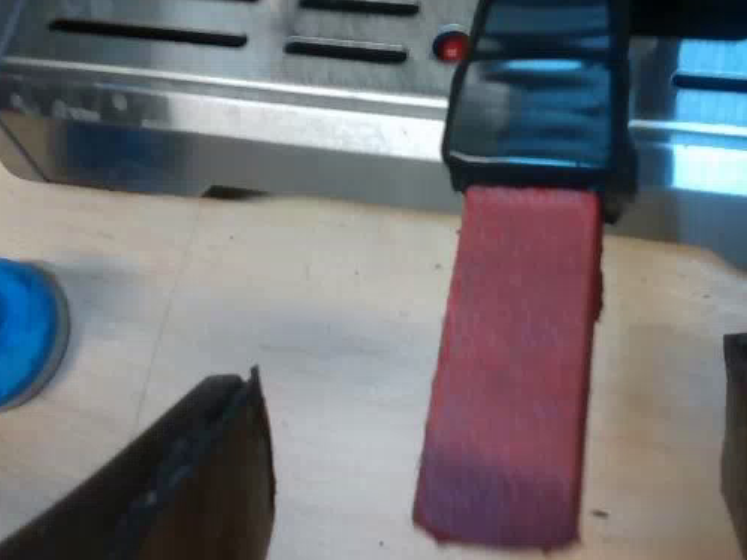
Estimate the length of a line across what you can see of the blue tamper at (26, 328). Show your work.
Real size ≈ 4.6 cm
Endpoints: (26, 262), (26, 399)
Size in the image = 399 − 262 = 137 px
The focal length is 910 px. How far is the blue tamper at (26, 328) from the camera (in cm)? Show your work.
Distance from the camera = focal length × real size ÷ size in the image = 910 × 4.6 ÷ 137 = 30.6 cm
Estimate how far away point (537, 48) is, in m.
0.13
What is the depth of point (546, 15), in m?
0.13
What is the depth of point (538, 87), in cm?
13.0
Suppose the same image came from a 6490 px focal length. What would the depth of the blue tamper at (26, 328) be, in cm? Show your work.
Distance from the camera = focal length × real size ÷ size in the image = 6490 × 4.6 ÷ 137 = 217.9 cm
